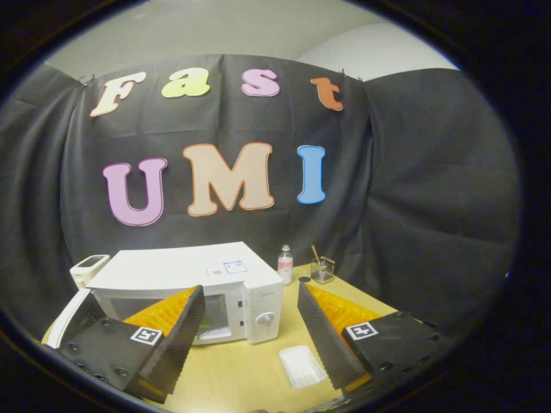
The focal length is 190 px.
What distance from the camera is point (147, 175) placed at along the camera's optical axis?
0.57 metres

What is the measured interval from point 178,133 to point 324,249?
3.030 feet

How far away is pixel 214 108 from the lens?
628mm

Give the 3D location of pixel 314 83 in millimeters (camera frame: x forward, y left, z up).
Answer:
(779, -252, 762)

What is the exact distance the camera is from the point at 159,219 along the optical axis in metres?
0.61

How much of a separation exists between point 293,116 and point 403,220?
2.627 ft

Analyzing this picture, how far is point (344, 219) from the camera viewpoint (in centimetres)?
95.9

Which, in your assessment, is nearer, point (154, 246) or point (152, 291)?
point (152, 291)

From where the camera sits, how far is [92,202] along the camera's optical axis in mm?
483

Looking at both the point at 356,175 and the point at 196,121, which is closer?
the point at 196,121

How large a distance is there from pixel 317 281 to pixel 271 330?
429 millimetres

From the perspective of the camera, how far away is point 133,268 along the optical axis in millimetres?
322

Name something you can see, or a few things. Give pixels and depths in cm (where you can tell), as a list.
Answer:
- microwave (188, 282): 30.7 cm
- white tray (302, 365)

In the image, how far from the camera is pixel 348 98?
87.0cm

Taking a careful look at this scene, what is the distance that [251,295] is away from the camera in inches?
12.16

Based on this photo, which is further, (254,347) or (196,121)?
(196,121)

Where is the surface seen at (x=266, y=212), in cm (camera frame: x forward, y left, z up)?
(77.2, 3.9, -2.9)

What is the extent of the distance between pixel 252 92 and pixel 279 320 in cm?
95.0
